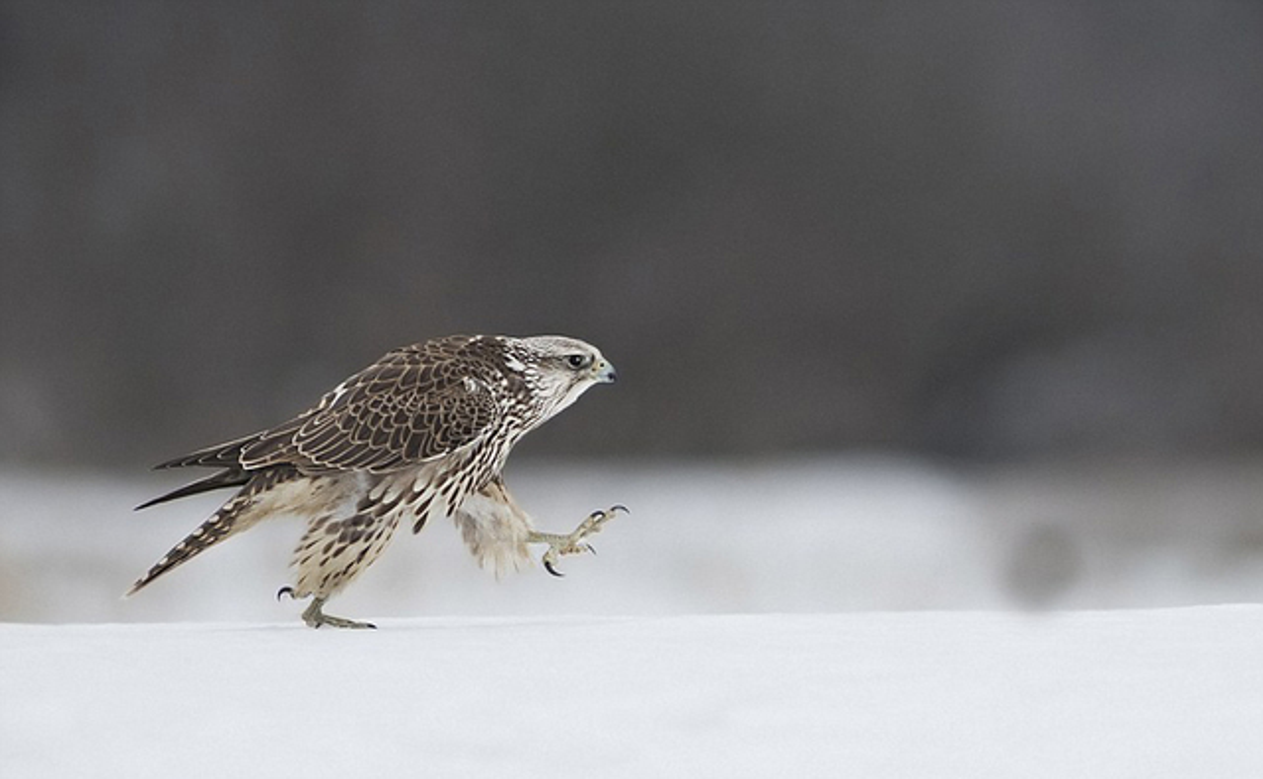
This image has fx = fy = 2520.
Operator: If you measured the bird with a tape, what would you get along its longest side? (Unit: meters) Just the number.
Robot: 0.5
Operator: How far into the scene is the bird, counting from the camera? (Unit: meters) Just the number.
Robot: 2.4
